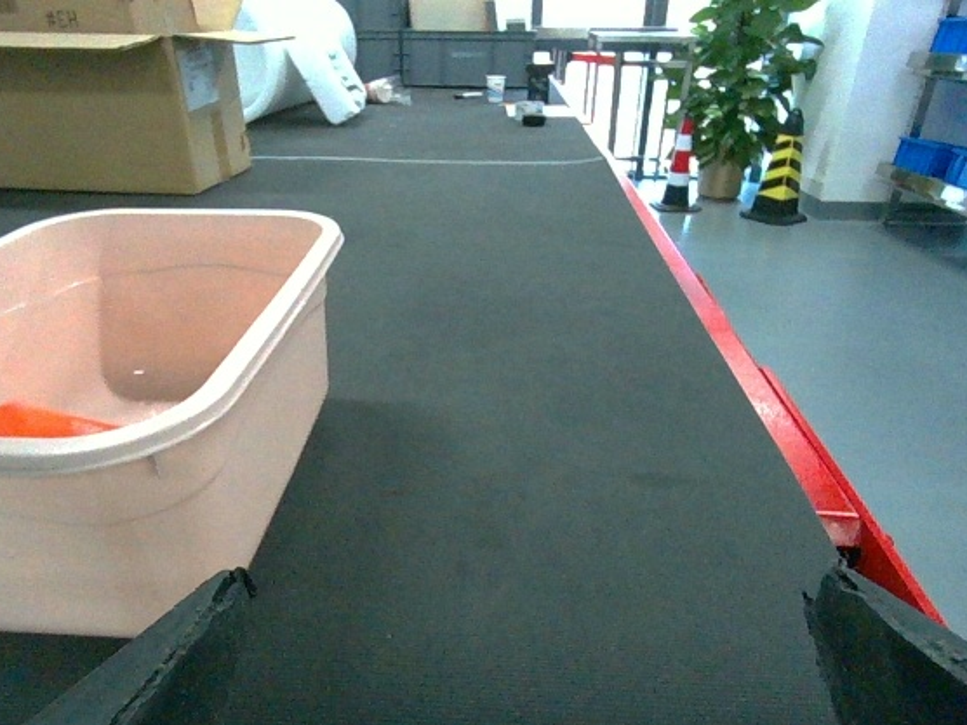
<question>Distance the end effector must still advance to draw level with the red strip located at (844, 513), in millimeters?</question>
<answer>It's 305 mm.</answer>
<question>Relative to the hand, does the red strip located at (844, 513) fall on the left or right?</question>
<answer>Hmm, right.</answer>
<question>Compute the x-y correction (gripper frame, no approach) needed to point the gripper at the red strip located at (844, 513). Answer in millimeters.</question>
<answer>Move the gripper 243 mm right and 212 mm down.</answer>
